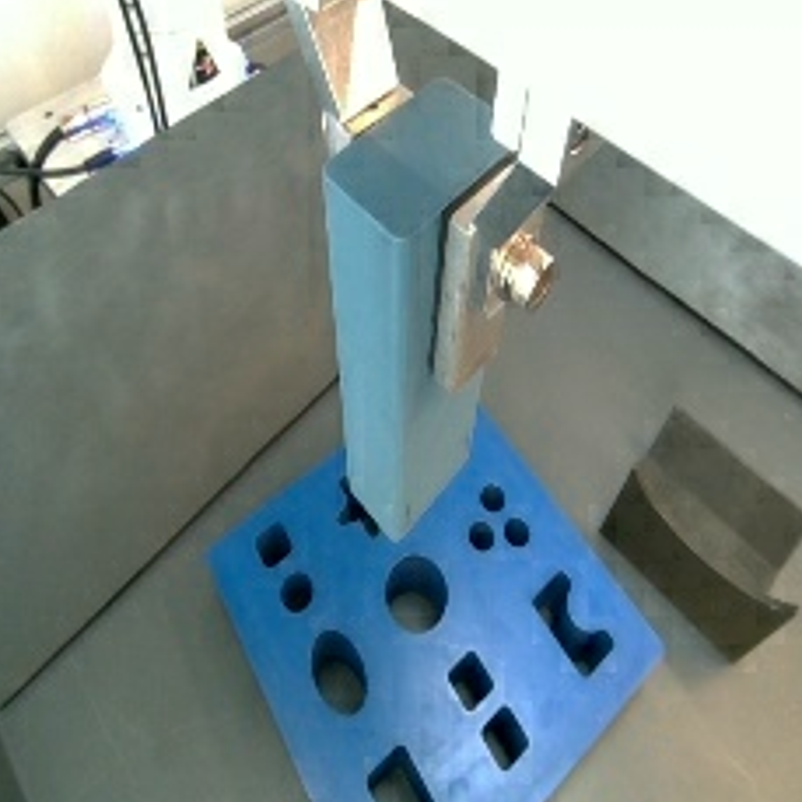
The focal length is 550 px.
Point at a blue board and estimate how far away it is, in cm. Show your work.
Location: (429, 691)
Endpoints: (290, 751), (577, 533)
Size in pixels = √((577 - 290)² + (751 - 533)²) = 360 px
Actual size ≈ 22.7 cm
Distance from the camera = focal length × actual size / size in pixels = 550 × 22.7 / 360 = 34.7 cm
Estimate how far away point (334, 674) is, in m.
0.397
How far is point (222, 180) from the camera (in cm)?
43.6
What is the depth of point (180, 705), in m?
0.391
